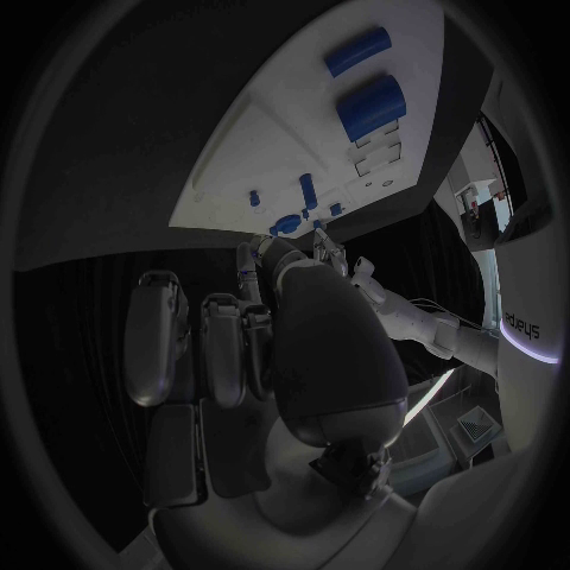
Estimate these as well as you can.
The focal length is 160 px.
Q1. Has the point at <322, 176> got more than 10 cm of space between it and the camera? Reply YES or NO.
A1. YES.

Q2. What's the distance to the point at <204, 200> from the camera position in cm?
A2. Its depth is about 20.3 cm.

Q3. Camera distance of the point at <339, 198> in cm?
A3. I'd say 30.1 cm.

